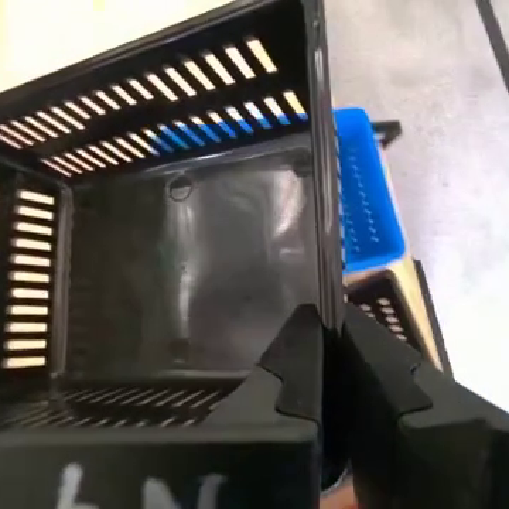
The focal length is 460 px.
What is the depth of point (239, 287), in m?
0.18
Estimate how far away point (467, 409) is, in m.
0.06
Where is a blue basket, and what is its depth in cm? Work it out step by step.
Position in the image: (373, 235)
Opposite edges: (366, 114), (375, 267)
Size in pixels = √((375 − 366)² + (267 − 114)²) = 153 px
True size ≈ 11.1 cm
Distance from the camera = focal length × true size / size in pixels = 460 × 11.1 / 153 = 33.4 cm
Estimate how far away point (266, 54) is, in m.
0.15
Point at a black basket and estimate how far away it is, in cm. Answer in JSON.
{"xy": [127, 233], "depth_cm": 20.8}
